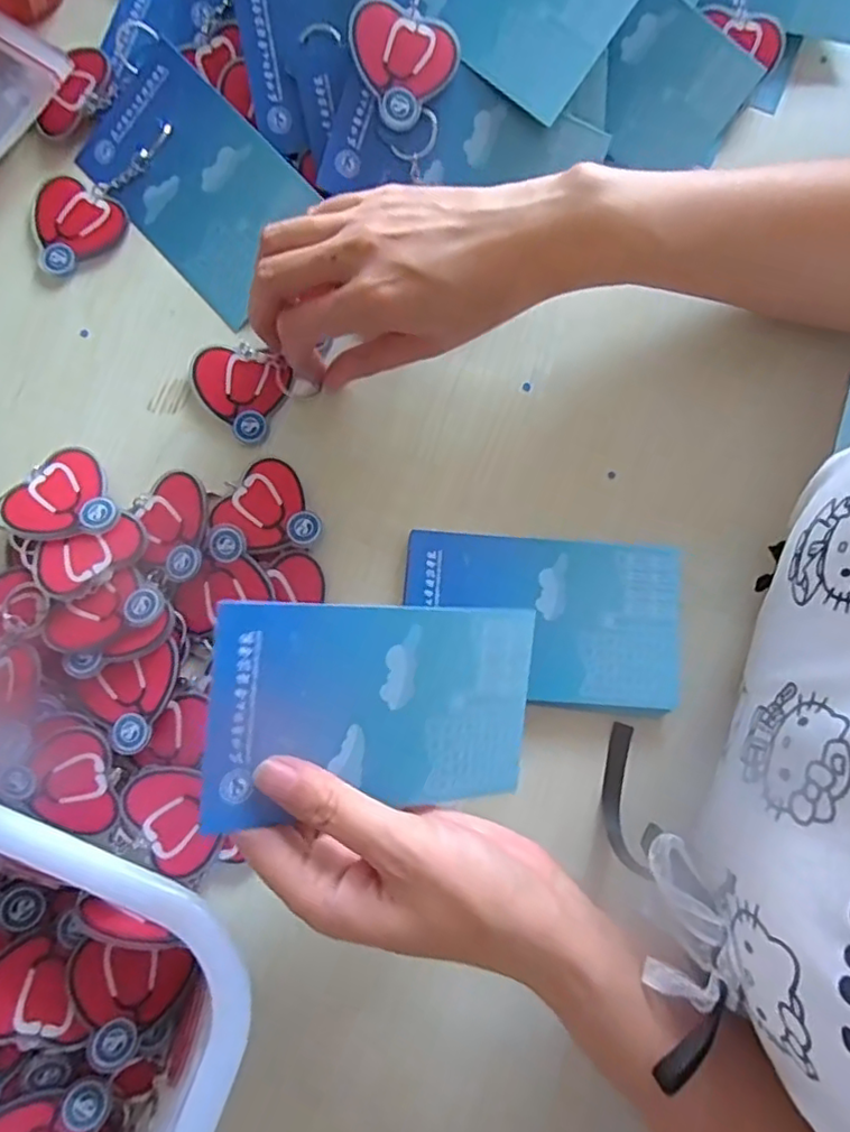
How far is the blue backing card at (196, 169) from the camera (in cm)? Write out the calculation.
Opposite edges: (80, 149), (246, 323)
Physical size ≈ 12.8 cm
Apparent size = √((246 − 80)² + (323 − 149)²) = 240 px
Focal length ≈ 660 px
Distance = focal length × physical size / apparent size = 660 × 12.8 / 240 = 35.2 cm
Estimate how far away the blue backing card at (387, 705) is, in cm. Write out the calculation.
Opposite edges: (206, 722), (524, 722)
Physical size ≈ 12.3 cm
Apparent size = 524 − 206 = 318 px
Distance = focal length × physical size / apparent size = 660 × 12.3 / 318 = 25.5 cm
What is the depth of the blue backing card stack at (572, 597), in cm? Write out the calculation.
Opposite edges: (402, 604), (679, 623)
Physical size ≈ 13.9 cm
Apparent size = √((679 − 402)² + (623 − 604)²) = 278 px
Distance = focal length × physical size / apparent size = 660 × 13.9 / 278 = 33.0 cm
